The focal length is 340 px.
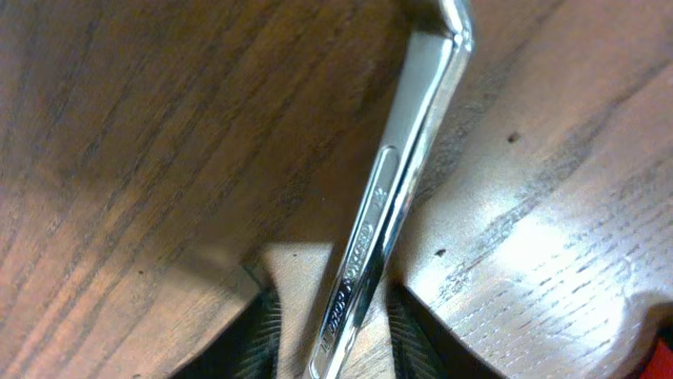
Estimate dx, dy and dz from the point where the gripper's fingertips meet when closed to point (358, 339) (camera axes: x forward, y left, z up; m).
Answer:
(0.007, -0.008, -0.011)

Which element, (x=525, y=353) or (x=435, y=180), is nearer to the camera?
(x=435, y=180)

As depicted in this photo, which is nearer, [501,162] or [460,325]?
[501,162]

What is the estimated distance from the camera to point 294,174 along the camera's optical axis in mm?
78

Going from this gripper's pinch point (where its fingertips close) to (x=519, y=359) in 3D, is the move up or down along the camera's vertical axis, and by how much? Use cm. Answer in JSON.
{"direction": "down", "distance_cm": 1.8}

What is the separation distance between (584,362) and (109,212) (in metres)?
0.143

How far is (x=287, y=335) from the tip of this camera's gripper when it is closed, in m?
0.018

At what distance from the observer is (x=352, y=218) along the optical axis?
0.083 meters

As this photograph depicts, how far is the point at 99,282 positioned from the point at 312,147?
0.073m

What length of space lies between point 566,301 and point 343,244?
0.065 meters

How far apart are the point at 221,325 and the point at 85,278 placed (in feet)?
0.130

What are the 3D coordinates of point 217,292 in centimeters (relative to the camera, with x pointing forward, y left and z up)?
(9.5, 3.2, -2.9)

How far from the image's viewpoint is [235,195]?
81 mm

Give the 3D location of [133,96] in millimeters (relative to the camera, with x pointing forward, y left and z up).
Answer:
(71, 42, 19)

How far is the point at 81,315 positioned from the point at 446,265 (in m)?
0.106

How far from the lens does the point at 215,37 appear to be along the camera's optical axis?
0.066m

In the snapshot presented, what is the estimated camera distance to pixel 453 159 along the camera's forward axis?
0.250 ft

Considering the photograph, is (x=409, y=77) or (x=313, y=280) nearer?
(x=409, y=77)

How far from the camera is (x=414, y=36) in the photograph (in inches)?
2.55

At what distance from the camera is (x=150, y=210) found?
0.084 meters

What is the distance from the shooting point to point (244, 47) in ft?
0.218

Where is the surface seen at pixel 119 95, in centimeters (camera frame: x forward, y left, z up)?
(7.1, 4.5, 1.9)

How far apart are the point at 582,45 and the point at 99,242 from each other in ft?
0.391

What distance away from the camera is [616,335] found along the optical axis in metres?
0.099

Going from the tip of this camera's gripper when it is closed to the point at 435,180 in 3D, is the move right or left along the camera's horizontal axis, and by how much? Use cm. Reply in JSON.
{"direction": "right", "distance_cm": 2.4}
